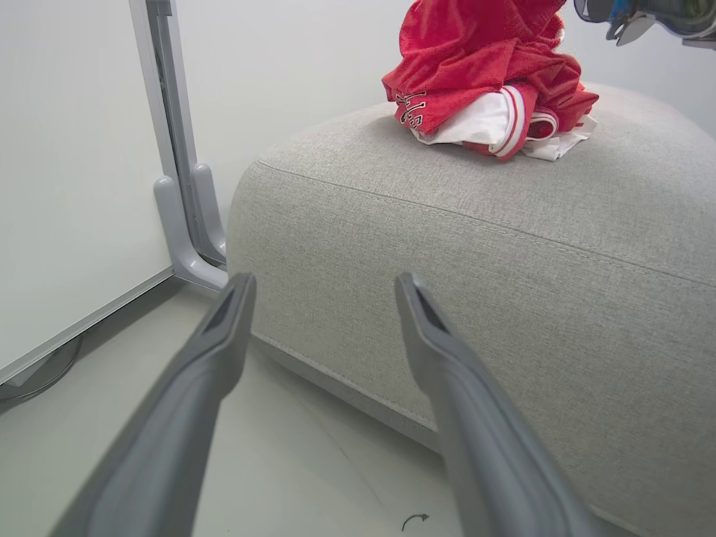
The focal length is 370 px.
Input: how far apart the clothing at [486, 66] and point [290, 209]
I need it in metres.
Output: About 0.219 metres.
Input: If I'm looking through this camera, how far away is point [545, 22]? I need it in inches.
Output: About 12.3 inches.
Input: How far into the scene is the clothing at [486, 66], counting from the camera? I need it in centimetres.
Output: About 31.5 centimetres.
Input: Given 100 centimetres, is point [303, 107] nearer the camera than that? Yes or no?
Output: Yes.
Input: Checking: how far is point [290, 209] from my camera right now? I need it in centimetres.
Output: About 36.1 centimetres.
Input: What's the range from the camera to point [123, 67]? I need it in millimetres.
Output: About 463 millimetres.
